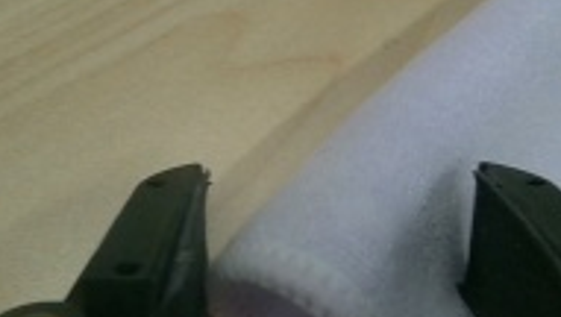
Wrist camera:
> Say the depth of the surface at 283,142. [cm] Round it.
Estimated at 13 cm.
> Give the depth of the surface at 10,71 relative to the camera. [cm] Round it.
12 cm, roughly.
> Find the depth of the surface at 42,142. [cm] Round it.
Somewhere near 12 cm.
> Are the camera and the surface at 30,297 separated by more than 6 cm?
Yes
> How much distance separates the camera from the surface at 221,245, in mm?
Close to 97 mm.
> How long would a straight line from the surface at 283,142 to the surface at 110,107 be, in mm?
I'd say 34 mm.
